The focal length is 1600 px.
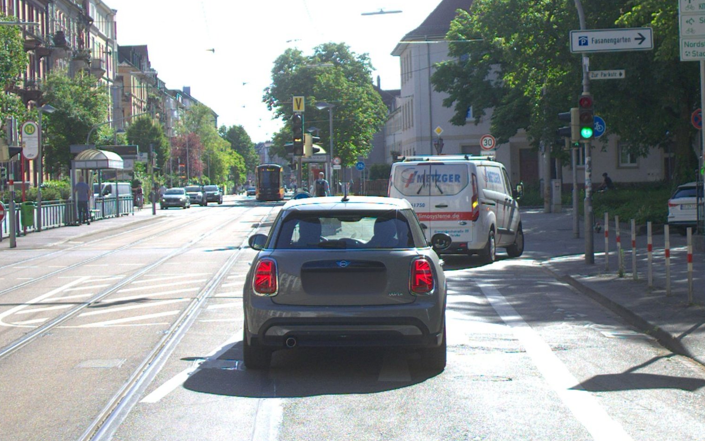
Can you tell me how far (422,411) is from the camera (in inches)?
418

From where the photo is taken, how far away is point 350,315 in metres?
12.5

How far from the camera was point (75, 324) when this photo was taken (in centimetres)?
1698

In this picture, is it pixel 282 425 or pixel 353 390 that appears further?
pixel 353 390

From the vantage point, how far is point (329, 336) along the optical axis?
12.5 metres

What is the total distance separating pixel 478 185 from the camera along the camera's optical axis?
29213 mm

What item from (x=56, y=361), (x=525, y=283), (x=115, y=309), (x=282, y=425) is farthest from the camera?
(x=525, y=283)

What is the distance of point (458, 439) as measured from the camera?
9.51 m

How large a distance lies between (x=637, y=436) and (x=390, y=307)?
314cm

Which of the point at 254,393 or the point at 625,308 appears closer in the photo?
the point at 254,393

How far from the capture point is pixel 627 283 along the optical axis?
22058mm

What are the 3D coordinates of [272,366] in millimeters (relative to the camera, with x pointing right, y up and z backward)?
(-648, -1171, -12984)

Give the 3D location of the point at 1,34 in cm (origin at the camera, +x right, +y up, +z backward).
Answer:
(-1580, 833, -7220)

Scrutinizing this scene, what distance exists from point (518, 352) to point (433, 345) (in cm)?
206

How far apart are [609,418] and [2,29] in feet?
214

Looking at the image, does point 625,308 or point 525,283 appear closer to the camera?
point 625,308

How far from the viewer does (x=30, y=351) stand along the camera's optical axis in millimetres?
14323

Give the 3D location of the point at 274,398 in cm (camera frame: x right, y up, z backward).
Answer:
(-55, -125, -1135)

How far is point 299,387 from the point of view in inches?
473

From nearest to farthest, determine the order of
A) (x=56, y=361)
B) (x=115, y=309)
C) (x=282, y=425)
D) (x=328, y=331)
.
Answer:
(x=282, y=425), (x=328, y=331), (x=56, y=361), (x=115, y=309)

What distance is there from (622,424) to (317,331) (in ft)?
9.92

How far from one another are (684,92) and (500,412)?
37177 millimetres

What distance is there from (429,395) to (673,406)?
1730mm
